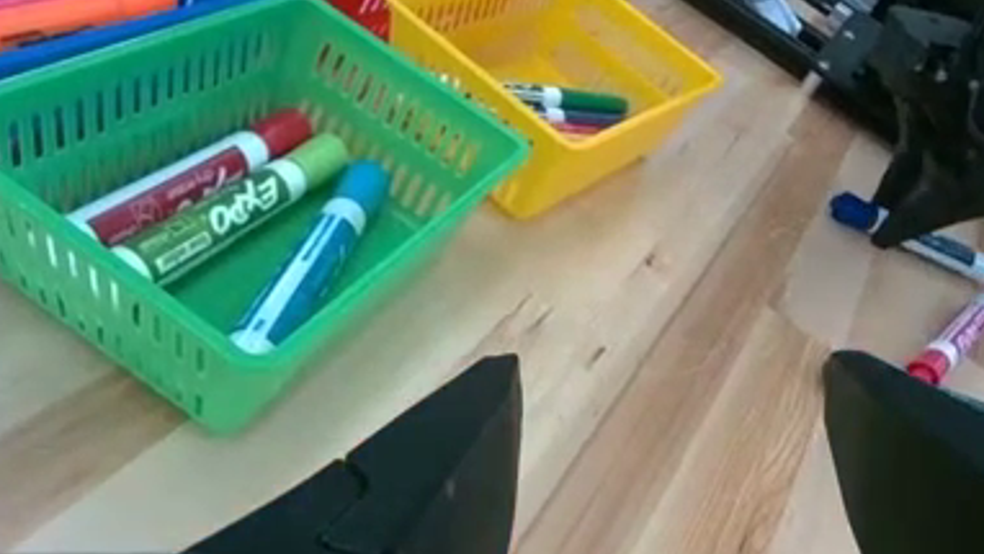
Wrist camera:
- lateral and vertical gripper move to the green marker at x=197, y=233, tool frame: Left: 14 centimetres, down: 3 centimetres.
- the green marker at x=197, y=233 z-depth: 27 centimetres.
